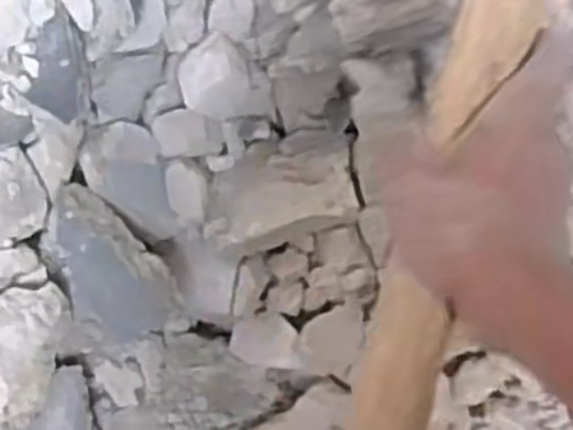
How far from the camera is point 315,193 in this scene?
30.59 inches

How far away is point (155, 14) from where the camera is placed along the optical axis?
72.6 centimetres

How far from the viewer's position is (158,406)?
801mm

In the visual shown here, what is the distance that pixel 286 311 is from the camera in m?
0.785

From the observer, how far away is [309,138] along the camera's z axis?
77.2 centimetres

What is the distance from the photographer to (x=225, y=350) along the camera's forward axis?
2.611 ft

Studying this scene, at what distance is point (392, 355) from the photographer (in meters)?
0.436

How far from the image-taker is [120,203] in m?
0.746

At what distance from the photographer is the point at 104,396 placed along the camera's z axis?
2.595 ft

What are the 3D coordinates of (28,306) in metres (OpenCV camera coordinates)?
(-0.211, 0.076, 0.732)

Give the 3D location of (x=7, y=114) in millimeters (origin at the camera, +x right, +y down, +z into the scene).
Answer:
(-227, -83, 721)
